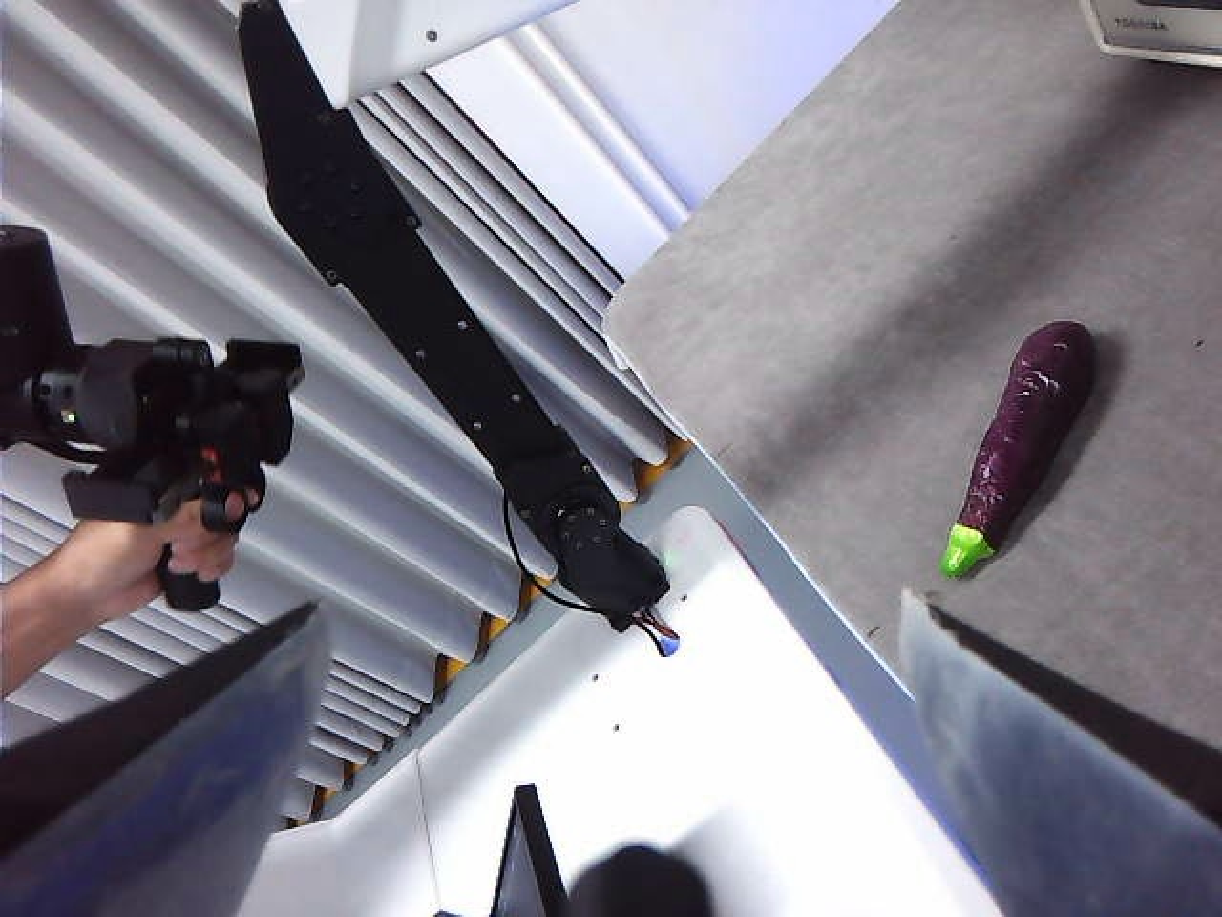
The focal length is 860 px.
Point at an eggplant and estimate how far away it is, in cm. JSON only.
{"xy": [1026, 436], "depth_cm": 49.3}
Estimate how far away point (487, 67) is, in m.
1.384
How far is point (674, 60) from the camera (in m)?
1.448
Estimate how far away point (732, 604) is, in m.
0.599
